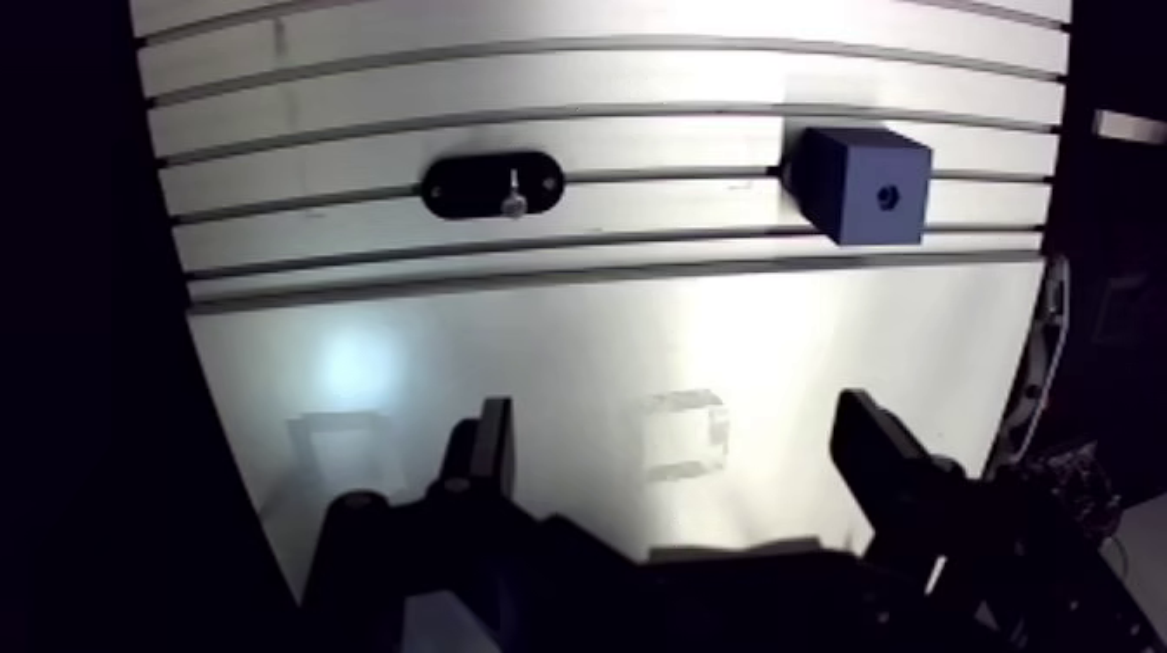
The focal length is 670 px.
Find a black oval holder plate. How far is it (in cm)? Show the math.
Position in the image: (468, 179)
Edges: (420, 191), (562, 180)
Span in pixels = sqrt((562 - 420)^2 + (191 - 180)^2) = 142 px
Physical span ≈ 10.3 cm
Depth = focal length * physical span / span in pixels = 670 * 10.3 / 142 = 48.6 cm
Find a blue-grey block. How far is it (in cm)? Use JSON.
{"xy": [857, 179], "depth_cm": 42.2}
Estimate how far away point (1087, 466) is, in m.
1.837
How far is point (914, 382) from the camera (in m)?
0.580
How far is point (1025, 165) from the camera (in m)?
0.492
